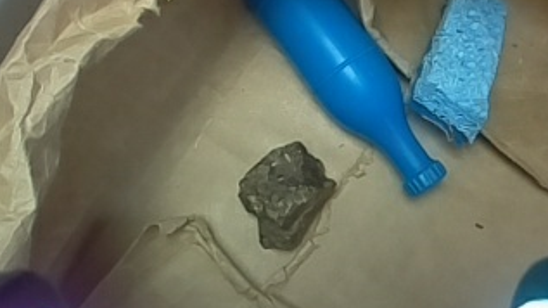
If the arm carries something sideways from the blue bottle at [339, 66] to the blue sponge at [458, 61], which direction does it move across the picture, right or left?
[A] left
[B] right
[B] right
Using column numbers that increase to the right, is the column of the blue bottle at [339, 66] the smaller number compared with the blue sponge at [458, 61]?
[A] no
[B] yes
[B] yes
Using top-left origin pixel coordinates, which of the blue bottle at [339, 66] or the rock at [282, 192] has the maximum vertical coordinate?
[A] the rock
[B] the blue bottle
[A] the rock
